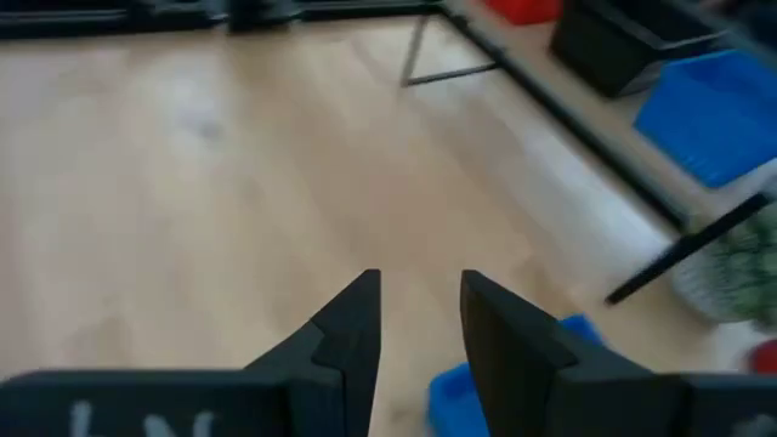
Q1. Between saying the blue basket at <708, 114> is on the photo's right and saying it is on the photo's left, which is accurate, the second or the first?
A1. the first

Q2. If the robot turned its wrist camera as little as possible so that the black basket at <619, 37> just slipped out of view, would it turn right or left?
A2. left

